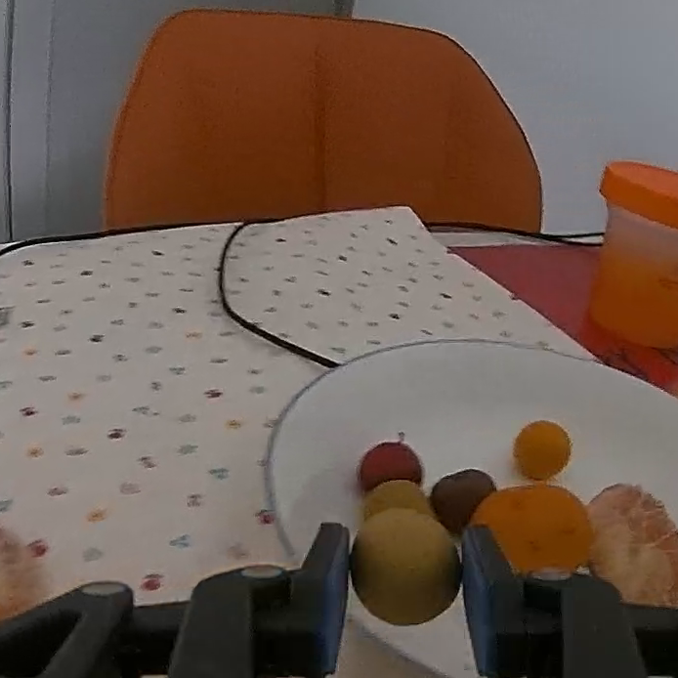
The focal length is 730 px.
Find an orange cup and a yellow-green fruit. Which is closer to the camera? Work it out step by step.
Orange cup: pixel (669, 221), depth ~ 42.3 cm
Yellow-green fruit: pixel (403, 556), depth ~ 13.5 cm
Compare the depths: 13.5 < 42.3
Answer: yellow-green fruit
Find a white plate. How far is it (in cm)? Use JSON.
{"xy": [463, 398], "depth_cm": 32.4}
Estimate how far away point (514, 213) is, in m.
0.773
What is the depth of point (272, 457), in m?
0.239
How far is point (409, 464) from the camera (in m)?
0.271
